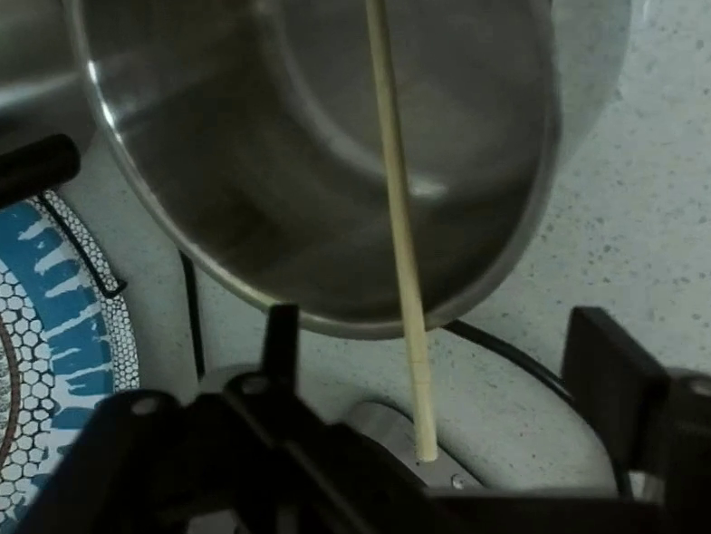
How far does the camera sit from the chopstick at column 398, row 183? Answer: 8.5 in or so.
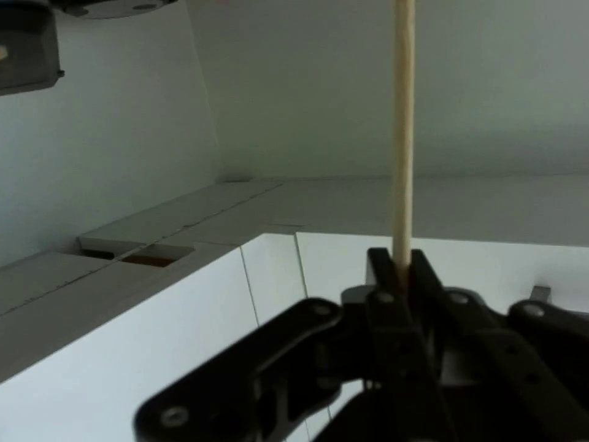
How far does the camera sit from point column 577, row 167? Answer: 20.6 in or so.
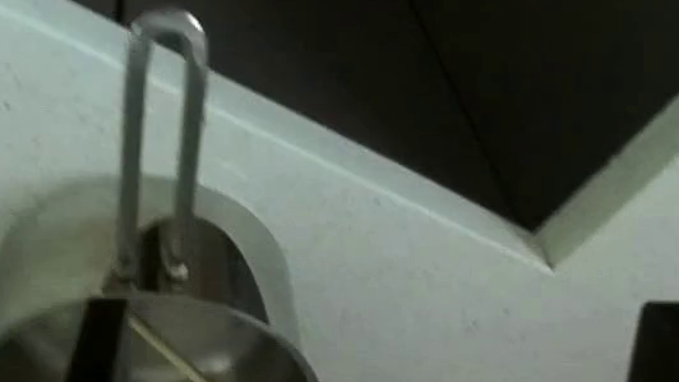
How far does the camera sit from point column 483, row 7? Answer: 29.8 in or so.
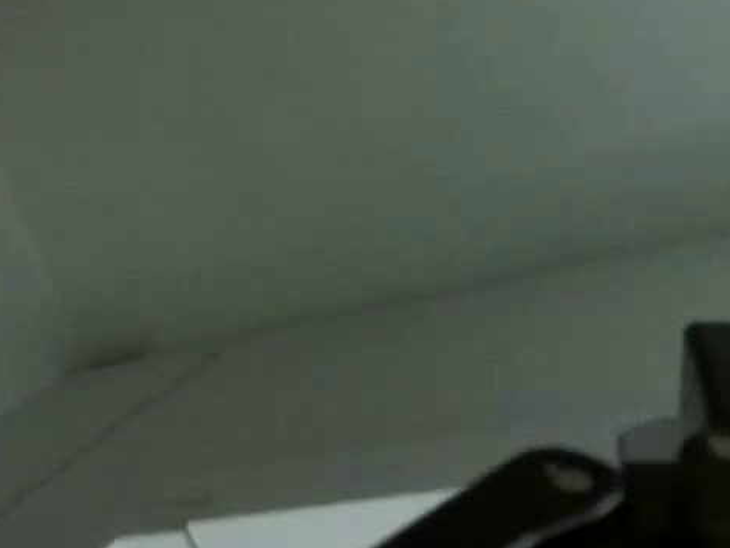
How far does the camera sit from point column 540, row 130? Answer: 25.1 in or so.
